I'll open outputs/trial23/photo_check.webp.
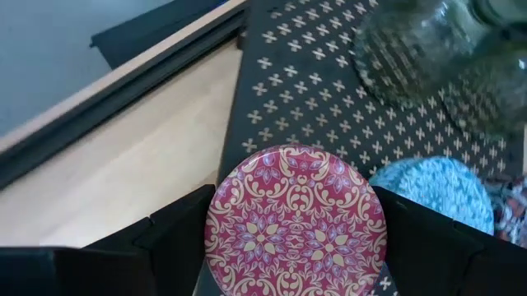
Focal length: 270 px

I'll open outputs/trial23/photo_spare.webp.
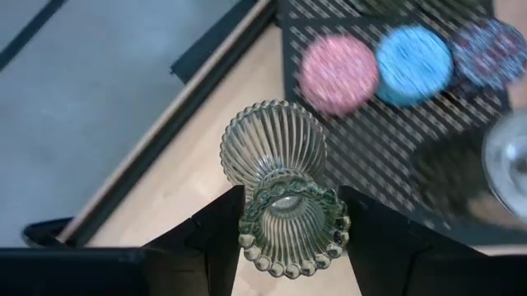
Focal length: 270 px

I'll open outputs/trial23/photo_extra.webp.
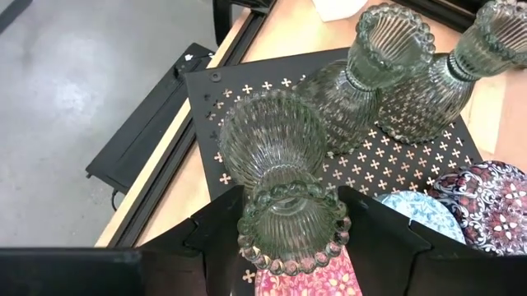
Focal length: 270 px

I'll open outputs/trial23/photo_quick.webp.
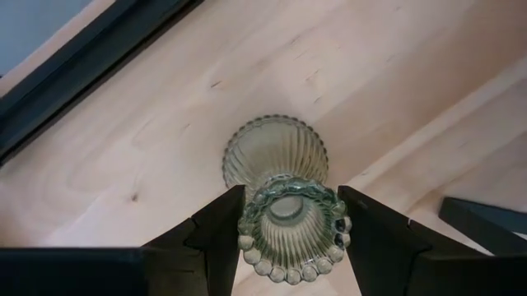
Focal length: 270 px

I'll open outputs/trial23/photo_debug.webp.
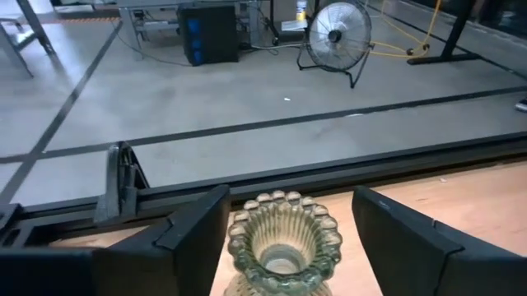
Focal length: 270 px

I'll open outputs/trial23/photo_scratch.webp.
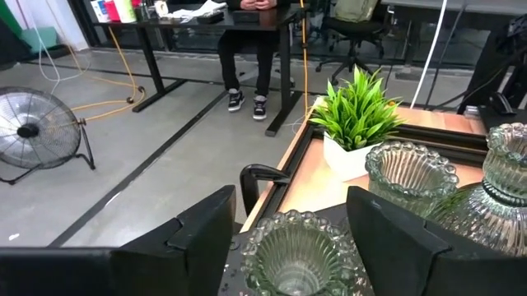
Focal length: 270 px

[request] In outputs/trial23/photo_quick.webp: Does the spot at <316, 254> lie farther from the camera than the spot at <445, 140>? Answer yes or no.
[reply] no
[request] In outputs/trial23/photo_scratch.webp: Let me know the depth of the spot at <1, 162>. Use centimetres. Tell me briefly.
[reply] Looks like 186.8 cm.
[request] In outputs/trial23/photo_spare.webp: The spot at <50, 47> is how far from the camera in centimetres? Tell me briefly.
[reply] Looks like 129.2 cm.
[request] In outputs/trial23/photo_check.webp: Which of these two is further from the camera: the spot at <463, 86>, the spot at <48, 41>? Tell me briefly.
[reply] The spot at <48, 41> is the more distant one.
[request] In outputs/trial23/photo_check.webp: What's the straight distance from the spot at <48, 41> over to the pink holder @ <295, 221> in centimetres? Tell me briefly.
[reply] It comes to 127.6 cm.
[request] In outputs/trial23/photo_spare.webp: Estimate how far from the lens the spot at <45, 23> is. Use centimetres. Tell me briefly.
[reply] Looks like 130.7 cm.
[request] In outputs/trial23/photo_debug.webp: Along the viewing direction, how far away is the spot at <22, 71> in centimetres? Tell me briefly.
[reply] I'd say 227.5 cm.
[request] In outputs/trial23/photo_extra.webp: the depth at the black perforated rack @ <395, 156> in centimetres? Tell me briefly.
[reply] Roughly 20.7 cm.
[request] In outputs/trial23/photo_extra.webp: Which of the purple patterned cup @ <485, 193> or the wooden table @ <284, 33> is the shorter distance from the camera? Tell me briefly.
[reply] The purple patterned cup, by the look of it.
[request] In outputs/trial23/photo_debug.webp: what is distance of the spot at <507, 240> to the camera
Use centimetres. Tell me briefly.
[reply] Estimated at 18.6 cm.
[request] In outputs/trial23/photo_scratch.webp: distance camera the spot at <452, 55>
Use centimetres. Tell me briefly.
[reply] Around 285.5 cm.
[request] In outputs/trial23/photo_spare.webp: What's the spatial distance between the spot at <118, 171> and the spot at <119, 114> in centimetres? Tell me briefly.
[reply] About 102.7 cm apart.
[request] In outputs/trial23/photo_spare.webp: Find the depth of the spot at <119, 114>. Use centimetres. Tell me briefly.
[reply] Maybe 125.5 cm.
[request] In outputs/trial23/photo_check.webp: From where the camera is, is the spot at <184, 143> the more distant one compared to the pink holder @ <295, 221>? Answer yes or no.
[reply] yes
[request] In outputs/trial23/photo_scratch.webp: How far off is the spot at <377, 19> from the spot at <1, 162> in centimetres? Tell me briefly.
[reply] Close to 324.1 cm.
